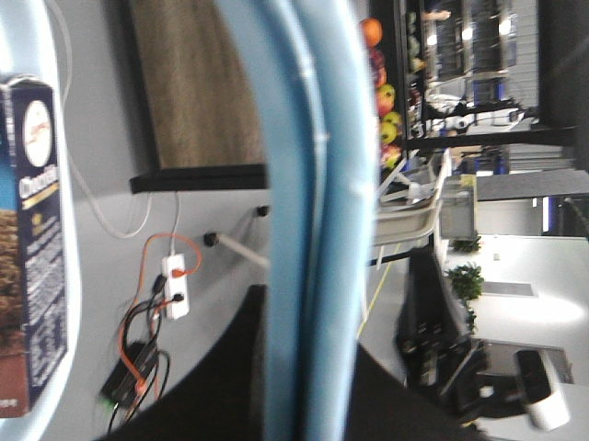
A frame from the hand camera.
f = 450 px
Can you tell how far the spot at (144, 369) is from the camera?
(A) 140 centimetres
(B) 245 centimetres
A
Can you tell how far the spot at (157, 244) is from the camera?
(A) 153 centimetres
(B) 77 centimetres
A
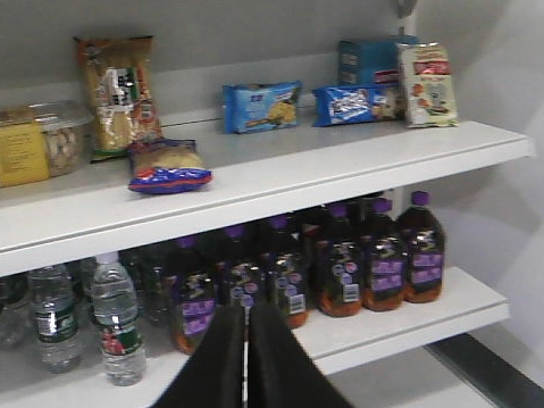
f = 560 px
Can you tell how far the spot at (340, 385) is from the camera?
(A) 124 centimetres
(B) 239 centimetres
A
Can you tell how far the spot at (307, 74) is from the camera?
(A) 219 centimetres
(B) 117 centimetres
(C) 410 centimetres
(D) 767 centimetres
B
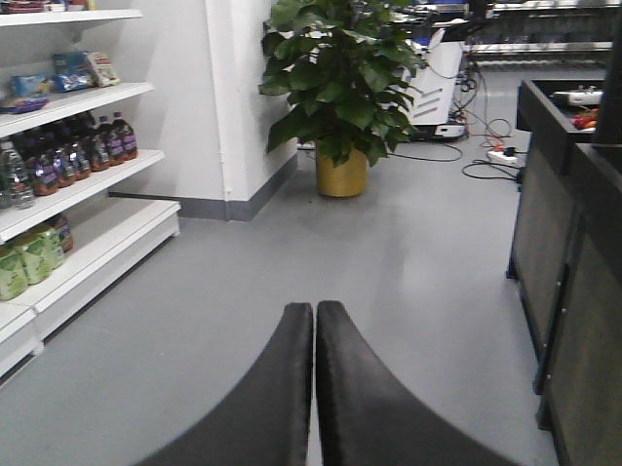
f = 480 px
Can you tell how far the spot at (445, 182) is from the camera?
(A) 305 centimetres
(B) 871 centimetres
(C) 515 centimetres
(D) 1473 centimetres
A
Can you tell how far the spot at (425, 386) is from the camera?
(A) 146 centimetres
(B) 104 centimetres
A
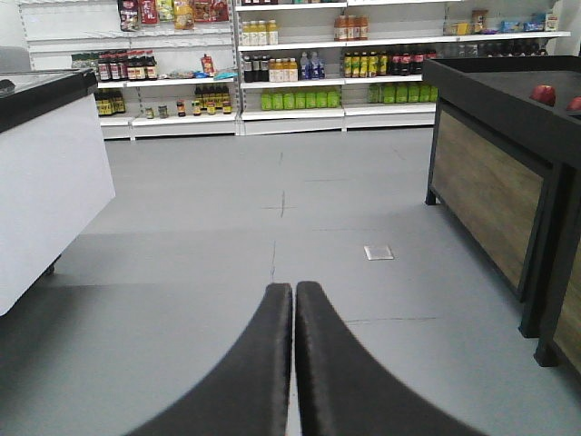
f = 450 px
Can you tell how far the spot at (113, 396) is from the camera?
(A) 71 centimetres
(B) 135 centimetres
B
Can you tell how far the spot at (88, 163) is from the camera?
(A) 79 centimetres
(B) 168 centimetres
B
